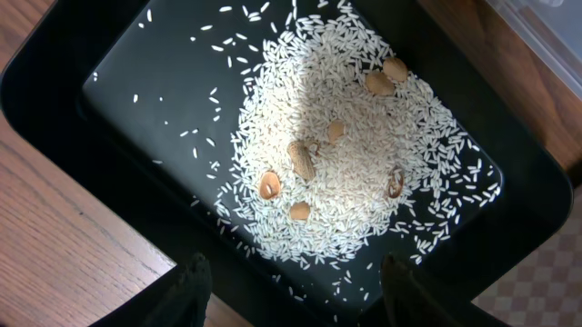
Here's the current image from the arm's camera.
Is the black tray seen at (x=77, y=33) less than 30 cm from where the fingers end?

Yep

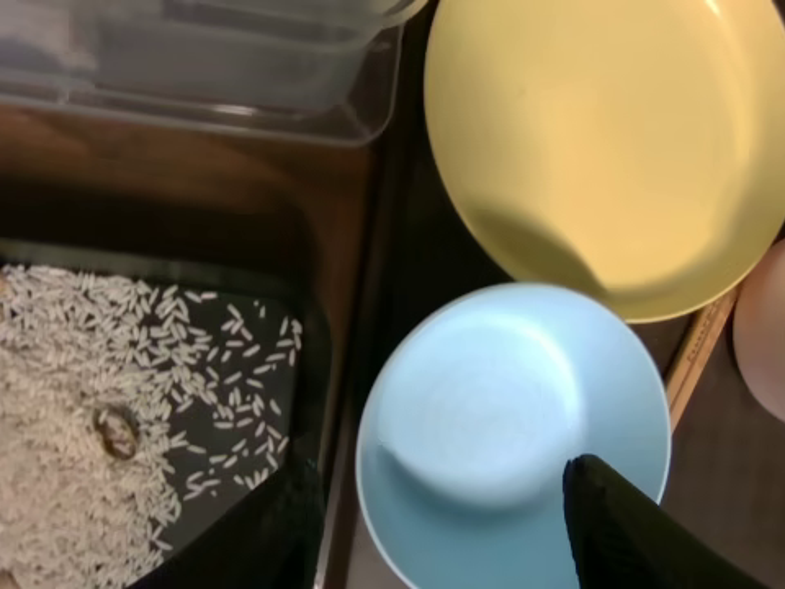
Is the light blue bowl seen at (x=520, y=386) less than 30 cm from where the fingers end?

Yep

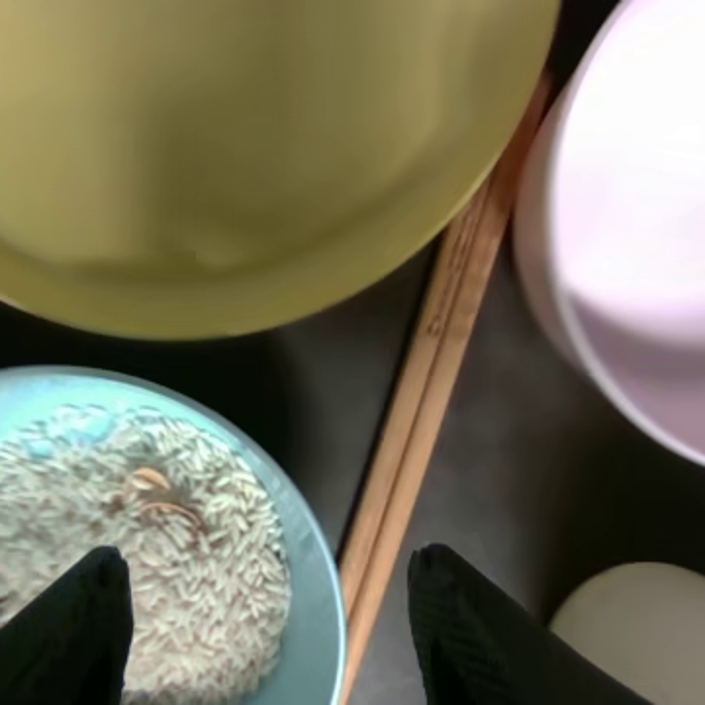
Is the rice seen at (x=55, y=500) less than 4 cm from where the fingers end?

Nope

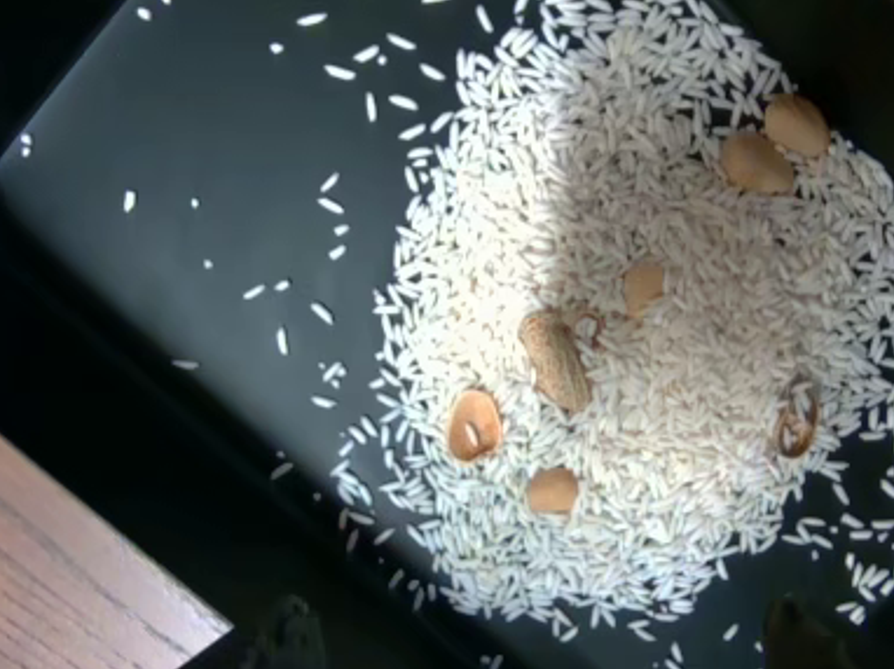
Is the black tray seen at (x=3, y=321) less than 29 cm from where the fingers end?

Yep

